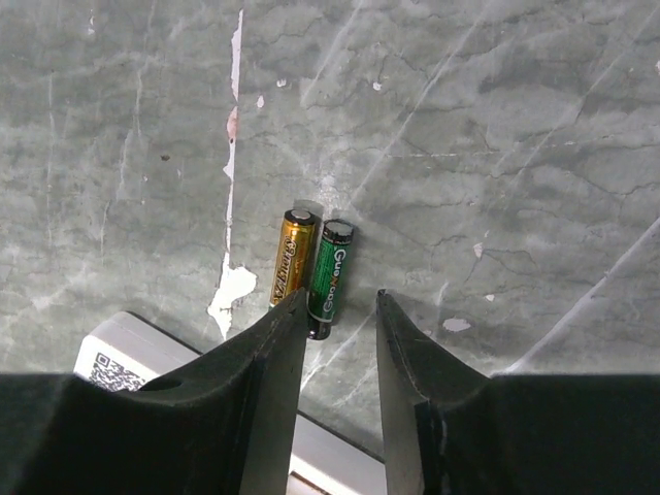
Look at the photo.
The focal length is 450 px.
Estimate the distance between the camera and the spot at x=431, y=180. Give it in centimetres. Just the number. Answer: 13.4
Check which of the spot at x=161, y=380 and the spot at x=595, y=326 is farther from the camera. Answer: spot at x=595, y=326
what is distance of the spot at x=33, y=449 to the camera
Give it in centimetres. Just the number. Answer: 3.2
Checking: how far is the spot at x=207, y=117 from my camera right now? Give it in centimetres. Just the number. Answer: 14.5
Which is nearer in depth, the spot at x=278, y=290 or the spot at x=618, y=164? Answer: spot at x=618, y=164
